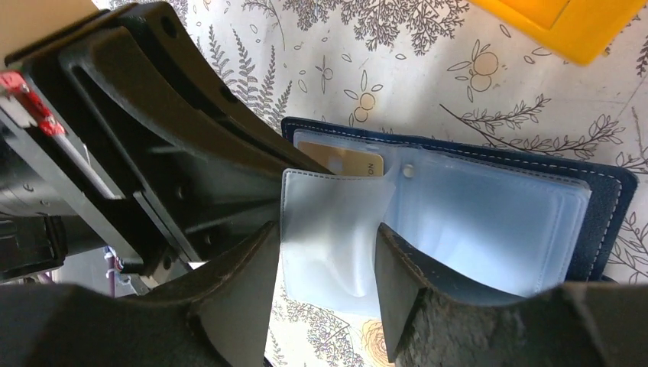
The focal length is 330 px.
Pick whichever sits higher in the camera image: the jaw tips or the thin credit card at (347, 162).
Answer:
The thin credit card at (347, 162).
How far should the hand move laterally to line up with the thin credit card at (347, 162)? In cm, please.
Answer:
Right 1.0 centimeters.
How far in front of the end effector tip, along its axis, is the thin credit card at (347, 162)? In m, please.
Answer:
0.027 meters.
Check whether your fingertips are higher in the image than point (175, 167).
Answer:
No.
